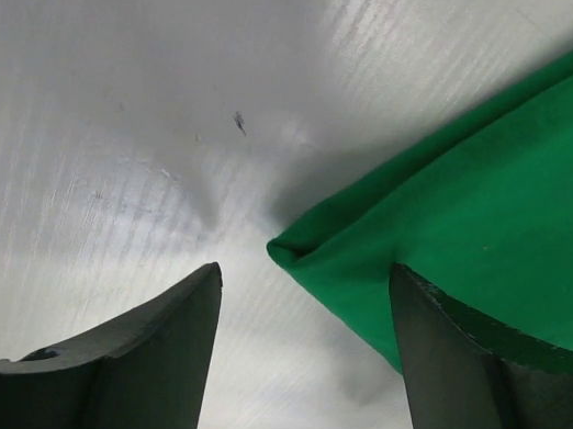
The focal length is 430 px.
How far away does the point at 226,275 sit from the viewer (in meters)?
0.174

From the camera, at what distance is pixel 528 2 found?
0.378 ft

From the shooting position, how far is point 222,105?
0.123 meters

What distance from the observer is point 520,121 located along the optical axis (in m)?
0.134

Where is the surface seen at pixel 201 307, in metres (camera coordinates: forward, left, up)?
(0.123, 0.024, -0.026)

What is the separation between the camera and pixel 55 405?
0.055 meters

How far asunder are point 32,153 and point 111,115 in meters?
0.026

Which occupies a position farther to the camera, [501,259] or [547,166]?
[501,259]

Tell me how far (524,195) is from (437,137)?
43 millimetres

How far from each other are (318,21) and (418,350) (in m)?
0.089

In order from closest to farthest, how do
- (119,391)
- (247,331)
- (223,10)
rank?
(119,391) → (223,10) → (247,331)

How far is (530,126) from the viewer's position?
0.438 feet

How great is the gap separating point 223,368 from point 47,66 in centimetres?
16.3

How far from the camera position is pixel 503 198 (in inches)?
5.87

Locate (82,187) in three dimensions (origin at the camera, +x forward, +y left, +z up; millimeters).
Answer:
(135, 62, 8)

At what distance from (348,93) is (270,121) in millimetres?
24

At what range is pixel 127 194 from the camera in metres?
0.139

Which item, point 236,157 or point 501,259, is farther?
point 501,259

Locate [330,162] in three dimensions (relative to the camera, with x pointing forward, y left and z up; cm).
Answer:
(14.3, -1.5, 1.7)

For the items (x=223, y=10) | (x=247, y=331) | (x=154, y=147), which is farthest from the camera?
(x=247, y=331)

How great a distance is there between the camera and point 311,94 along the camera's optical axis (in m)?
0.125

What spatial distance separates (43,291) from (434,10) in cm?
16.3

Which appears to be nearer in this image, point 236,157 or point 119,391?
point 119,391
